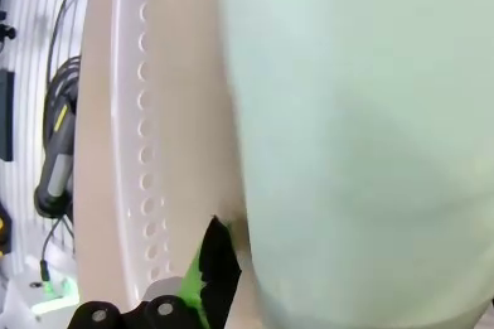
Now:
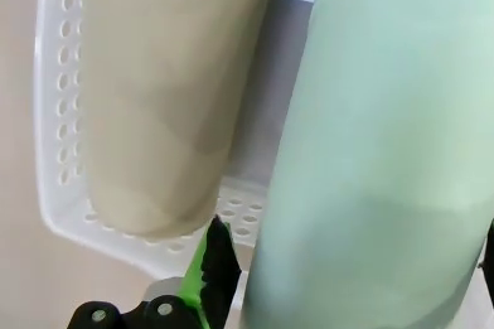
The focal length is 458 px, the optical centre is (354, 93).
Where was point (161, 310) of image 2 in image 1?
on the gripper
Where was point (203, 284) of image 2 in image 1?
on the gripper
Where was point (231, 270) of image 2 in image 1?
on the gripper
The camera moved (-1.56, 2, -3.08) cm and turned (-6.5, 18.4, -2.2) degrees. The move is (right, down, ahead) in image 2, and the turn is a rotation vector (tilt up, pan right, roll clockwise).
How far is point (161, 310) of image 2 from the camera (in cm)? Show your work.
Match in image 1: it moves with the camera, so can't triangulate
Depth: about 9.6 cm
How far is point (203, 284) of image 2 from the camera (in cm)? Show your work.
Match in image 1: it moves with the camera, so can't triangulate
Depth: about 10.8 cm
